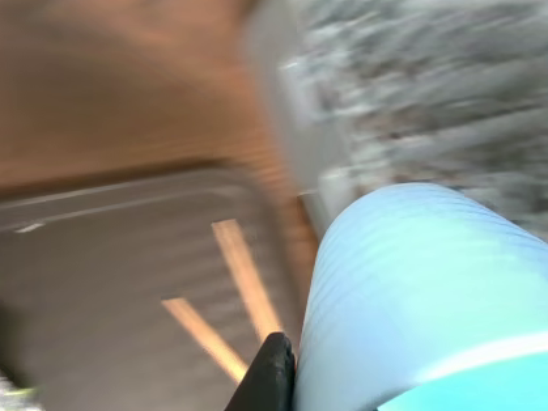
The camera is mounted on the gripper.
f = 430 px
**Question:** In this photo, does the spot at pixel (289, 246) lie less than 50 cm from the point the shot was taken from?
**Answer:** yes

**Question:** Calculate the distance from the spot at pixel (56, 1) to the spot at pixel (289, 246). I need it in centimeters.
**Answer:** 25.6

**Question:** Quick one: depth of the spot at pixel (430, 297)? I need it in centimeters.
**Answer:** 6.5

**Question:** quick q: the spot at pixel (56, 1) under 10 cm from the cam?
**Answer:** no

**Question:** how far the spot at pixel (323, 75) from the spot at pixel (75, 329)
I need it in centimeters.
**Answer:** 24.0

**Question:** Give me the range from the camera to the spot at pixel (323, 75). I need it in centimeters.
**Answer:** 31.1

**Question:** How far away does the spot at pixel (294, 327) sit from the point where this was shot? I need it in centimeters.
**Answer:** 33.0

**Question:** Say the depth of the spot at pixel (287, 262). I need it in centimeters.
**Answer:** 34.1

